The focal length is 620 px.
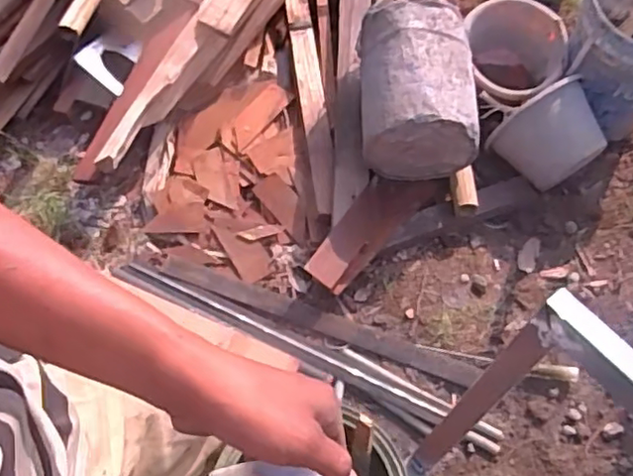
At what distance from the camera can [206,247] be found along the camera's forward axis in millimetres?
1517

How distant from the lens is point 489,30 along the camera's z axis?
1.72 m

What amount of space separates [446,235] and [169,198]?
2.262 feet

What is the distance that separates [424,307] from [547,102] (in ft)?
1.87

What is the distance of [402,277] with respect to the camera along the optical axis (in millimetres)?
1501

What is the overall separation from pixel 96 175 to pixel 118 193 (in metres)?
0.16

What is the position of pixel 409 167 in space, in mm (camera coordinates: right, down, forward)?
(225, -170, 1504)

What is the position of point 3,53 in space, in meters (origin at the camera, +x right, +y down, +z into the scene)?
(-0.795, -0.468, 1.624)

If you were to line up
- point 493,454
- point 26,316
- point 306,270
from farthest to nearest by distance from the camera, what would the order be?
1. point 306,270
2. point 493,454
3. point 26,316

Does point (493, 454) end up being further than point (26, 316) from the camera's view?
Yes

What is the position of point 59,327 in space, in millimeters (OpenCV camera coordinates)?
(-141, 50, 344)

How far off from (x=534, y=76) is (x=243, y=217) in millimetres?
912

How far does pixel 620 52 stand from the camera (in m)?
1.45

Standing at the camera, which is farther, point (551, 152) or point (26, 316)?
point (551, 152)

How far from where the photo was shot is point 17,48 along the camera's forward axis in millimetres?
1622

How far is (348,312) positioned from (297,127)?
0.51 m

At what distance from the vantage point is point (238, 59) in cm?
167.4

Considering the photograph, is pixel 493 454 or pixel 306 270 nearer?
pixel 493 454

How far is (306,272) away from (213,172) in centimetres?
35.3

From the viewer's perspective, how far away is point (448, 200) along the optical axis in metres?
1.56

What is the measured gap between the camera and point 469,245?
1.55 metres

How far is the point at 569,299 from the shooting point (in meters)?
0.60

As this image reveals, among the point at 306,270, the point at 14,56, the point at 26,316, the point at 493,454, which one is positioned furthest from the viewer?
the point at 14,56
